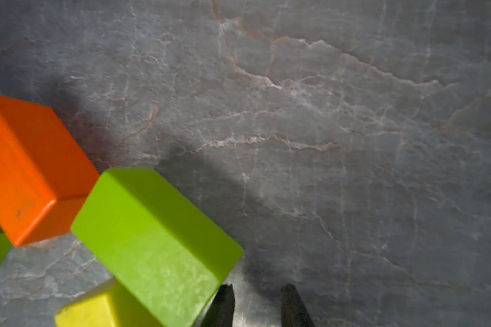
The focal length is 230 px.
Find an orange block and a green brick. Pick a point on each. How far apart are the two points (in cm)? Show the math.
Orange block: pixel (33, 174), depth ≈ 9.4 cm
Green brick: pixel (159, 244), depth ≈ 8.0 cm
Offset across the image ≈ 6.2 cm
Depth offset = 9.4 - 8.0 = 1.4 cm
Straight-line distance = √(offset across the image² + depth offset²) = √(6.2² + 1.4²) = 6.4 cm
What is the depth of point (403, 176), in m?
0.098
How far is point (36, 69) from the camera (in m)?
0.134
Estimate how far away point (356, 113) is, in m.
0.102
